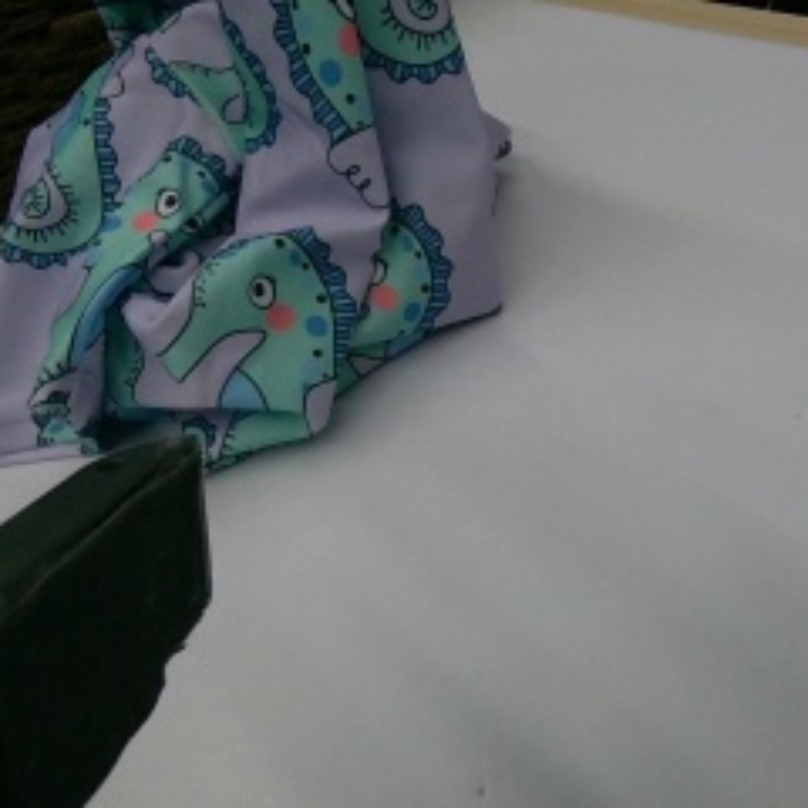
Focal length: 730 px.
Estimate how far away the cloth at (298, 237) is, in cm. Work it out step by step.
Actual size ≈ 16.2 cm
Edges: (1, 237), (493, 237)
Apparent size = 493 − 1 = 492 px
Depth = focal length × actual size ÷ apparent size = 730 × 16.2 ÷ 492 = 24.0 cm
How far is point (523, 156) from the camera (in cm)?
34.6
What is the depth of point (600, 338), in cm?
25.1
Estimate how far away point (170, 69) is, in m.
0.228
